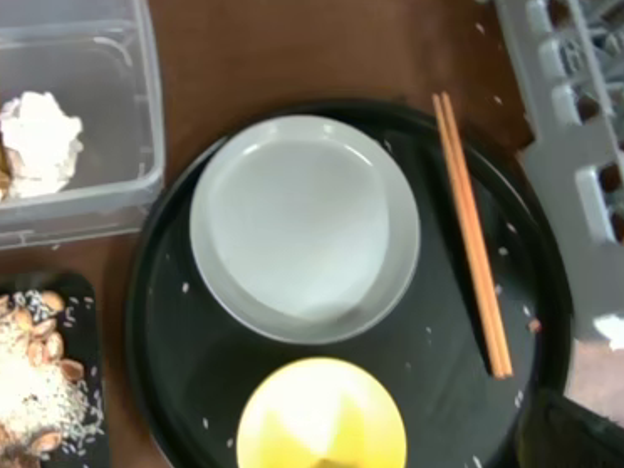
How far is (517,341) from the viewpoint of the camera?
476mm

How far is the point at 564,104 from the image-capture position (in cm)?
45.5

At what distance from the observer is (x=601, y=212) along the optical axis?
0.44 metres

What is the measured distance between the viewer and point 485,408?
1.512ft

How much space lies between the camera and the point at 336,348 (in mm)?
448

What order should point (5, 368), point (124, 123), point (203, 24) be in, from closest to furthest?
point (5, 368), point (124, 123), point (203, 24)

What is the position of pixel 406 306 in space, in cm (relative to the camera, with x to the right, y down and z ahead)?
(7.8, 6.0, 46.5)

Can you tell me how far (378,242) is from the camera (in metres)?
0.47

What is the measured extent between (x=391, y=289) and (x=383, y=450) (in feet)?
0.40

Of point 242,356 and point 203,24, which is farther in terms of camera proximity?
point 203,24

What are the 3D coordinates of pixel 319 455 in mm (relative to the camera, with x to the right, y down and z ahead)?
(5, 172, 427)

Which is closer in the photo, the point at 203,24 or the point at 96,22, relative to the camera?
the point at 96,22

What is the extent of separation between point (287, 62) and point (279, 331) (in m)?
0.24

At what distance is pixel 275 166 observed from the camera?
46.2cm

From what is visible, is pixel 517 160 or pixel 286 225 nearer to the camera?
pixel 286 225

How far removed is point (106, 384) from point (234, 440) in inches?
4.26

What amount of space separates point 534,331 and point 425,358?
98 millimetres

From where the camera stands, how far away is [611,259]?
0.43 m

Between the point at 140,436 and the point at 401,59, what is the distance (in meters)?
0.40

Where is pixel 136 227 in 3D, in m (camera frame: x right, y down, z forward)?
(-0.144, -0.006, 0.434)

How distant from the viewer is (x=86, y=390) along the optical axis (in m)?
0.40

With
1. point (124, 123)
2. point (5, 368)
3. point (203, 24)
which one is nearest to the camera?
point (5, 368)

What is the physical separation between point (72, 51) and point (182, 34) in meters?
0.10
